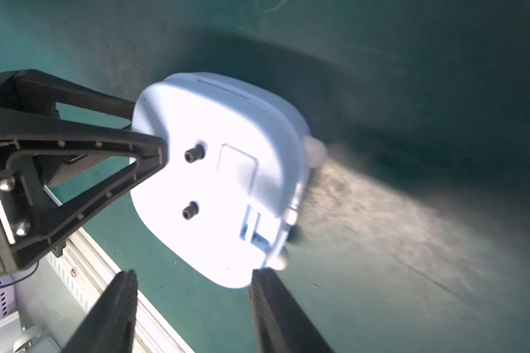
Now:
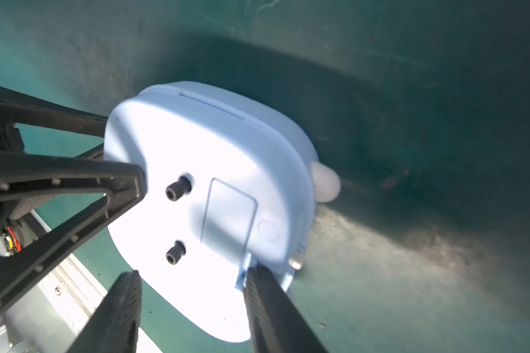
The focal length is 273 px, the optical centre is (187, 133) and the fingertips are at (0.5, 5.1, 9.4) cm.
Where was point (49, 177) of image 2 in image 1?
[93, 139]
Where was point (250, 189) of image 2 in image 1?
[252, 151]
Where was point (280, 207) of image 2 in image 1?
[277, 168]
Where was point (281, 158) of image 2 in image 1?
[280, 129]
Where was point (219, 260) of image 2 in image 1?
[226, 214]
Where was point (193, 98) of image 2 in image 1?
[208, 83]
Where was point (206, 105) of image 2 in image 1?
[219, 88]
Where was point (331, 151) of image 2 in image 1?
[322, 129]
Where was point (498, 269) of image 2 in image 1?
[456, 225]
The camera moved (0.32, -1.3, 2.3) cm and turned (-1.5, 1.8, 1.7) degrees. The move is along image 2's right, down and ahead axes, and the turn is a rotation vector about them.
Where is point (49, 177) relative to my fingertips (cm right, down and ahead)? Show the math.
Match in image 1: (93, 139)
Lens distortion: small
Corrected for the turn = (93, 139) rotated by (1.5, -1.8, -1.7) degrees = (83, 135)
Shift in y = 135 - 177 = -42 px
Pixels from centre = 135 - 133 = 2 px
Depth = (focal length · move down - pixels from centre · move ahead) / shift = (273 · (-1.3) - 2 · 2.3) / (-42) = (-354.9 - 4.6) / (-42) = -359.5 / (-42) = 8.6 cm
Right of the camera = (x - centre x) · depth / focal length = (49 - 187) · 8.6 / 273 = -4.3 cm
Down from the camera = (y - centre y) · depth / focal length = (177 - 133) · 8.6 / 273 = 1.4 cm
Offset = (right, down, depth) - fingertips = (-4.3, 1.4, 8.6) - (0.5, 5.1, 9.4) = (-4.8, -3.7, -0.8) cm
Between the fingers? no
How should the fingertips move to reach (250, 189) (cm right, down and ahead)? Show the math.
Match in image 1: (252, 151)
Lens distortion: small
Corrected for the turn = (252, 151) rotated by (1.5, -1.8, -1.7) degrees = (243, 142)
Shift in y = 142 - 189 = -47 px
Pixels from centre = 142 - 133 = 9 px
Depth = (focal length · move down - pixels from centre · move ahead) / shift = (273 · (-1.3) - 9 · 2.3) / (-47) = (-354.9 - 20.7) / (-47) = -375.6 / (-47) = 8.0 cm
Right of the camera = (x - centre x) · depth / focal length = (250 - 187) · 8.0 / 273 = 1.8 cm
Down from the camera = (y - centre y) · depth / focal length = (189 - 133) · 8.0 / 273 = 1.6 cm
Offset = (right, down, depth) - fingertips = (1.8, 1.6, 8.0) - (0.5, 5.1, 9.4) = (1.3, -3.5, -1.4) cm
Between the fingers? no
